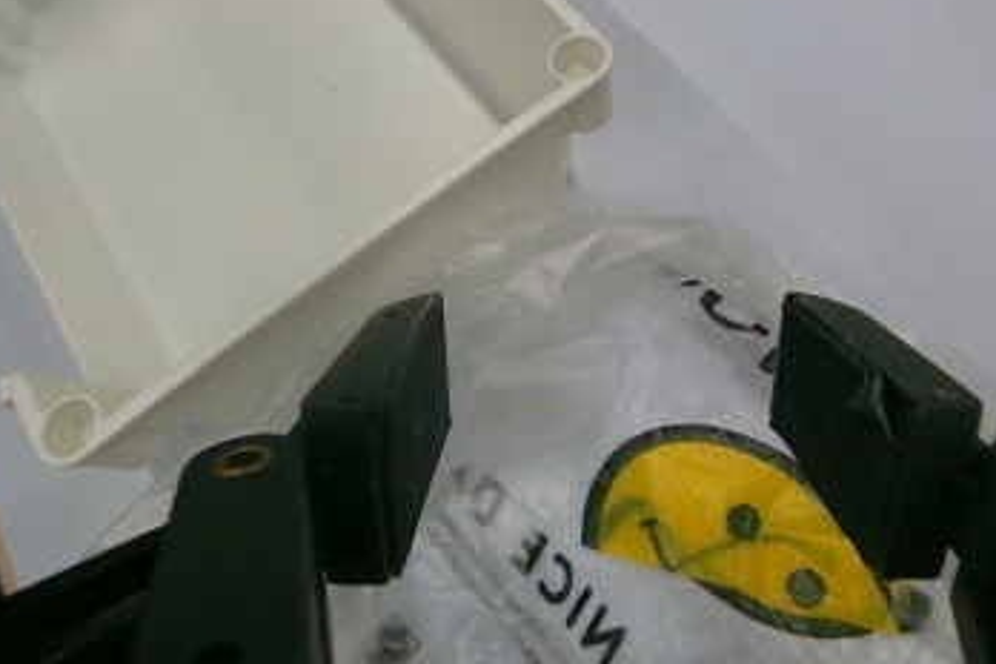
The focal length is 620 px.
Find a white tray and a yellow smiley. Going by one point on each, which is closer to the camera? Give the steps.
White tray: at (250, 135), depth ≈ 28.4 cm
Yellow smiley: at (705, 510), depth ≈ 21.3 cm
Compare the depths: 21.3 < 28.4
Closer: yellow smiley
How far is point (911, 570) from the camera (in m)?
0.077
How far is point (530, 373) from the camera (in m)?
0.228
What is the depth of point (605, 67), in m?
0.179
